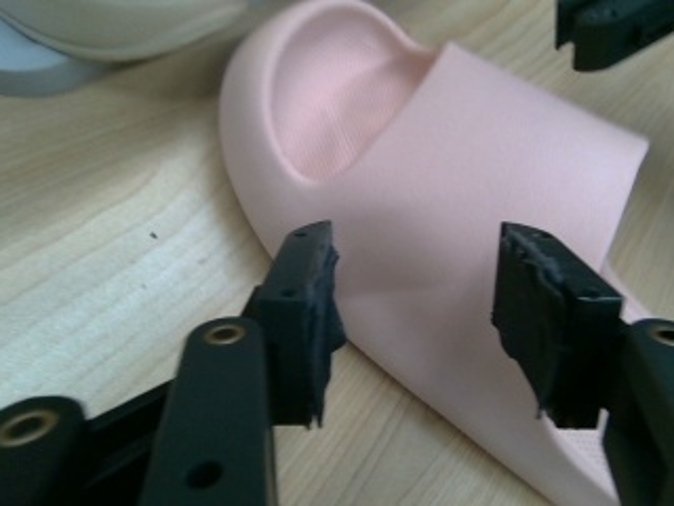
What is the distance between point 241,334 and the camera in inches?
2.86

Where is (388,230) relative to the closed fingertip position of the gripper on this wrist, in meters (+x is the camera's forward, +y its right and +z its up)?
(0.023, -0.003, 0.008)

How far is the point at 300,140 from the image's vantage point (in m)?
0.163

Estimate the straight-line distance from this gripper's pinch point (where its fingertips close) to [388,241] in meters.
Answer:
0.024

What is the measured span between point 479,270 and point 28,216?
134mm

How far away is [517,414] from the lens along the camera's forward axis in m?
0.140

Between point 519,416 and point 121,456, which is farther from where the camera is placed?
point 519,416

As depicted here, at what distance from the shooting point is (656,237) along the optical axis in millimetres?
256

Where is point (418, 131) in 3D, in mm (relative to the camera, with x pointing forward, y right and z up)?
(137, 25, 37)

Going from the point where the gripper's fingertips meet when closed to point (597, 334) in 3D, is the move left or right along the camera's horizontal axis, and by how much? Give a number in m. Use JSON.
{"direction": "right", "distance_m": 0.023}

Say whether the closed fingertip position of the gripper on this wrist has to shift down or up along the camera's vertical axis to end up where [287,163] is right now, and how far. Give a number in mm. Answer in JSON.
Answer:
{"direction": "up", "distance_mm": 29}

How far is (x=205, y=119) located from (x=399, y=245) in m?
0.094

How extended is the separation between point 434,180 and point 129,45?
104mm

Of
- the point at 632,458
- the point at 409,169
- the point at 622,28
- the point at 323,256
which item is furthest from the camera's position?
the point at 622,28

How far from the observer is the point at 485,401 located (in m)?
0.141

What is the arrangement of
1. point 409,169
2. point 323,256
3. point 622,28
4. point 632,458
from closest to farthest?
point 632,458 < point 323,256 < point 409,169 < point 622,28

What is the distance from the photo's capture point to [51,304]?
13.6 centimetres

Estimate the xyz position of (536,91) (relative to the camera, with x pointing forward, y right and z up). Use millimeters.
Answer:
(148, 67, 54)

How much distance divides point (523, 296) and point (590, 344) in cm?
1.7

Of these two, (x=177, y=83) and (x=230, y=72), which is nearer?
(x=230, y=72)

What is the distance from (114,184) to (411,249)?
0.100 metres

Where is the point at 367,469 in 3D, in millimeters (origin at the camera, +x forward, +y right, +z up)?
(149, 10, -71)

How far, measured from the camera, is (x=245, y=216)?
16.8 centimetres

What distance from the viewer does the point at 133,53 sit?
0.150 m

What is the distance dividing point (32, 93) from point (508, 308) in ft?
0.529

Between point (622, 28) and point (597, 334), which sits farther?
point (622, 28)

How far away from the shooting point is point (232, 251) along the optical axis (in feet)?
0.527
